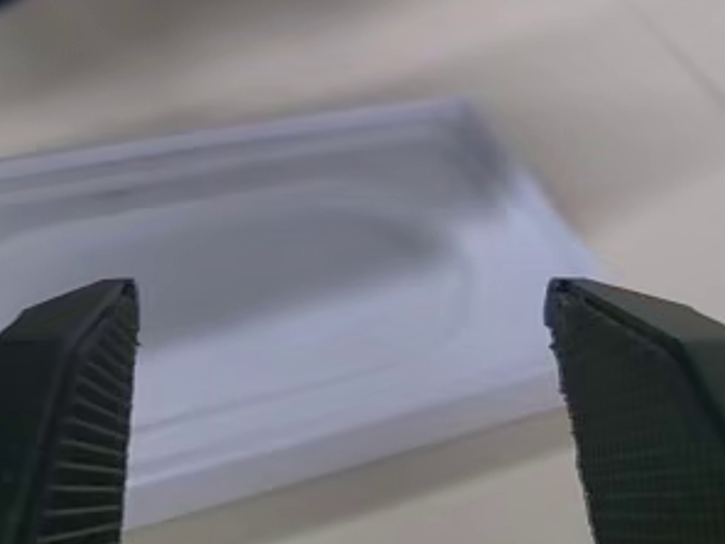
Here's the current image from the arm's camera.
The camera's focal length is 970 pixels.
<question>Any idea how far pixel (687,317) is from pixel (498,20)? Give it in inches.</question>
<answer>9.8</answer>
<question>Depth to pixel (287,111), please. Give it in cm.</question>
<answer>27.3</answer>
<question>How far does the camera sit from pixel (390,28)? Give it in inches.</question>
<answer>12.1</answer>
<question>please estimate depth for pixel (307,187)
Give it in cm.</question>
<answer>25.4</answer>
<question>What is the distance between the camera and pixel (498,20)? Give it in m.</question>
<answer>0.319</answer>
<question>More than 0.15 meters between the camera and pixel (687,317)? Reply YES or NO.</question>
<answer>NO</answer>
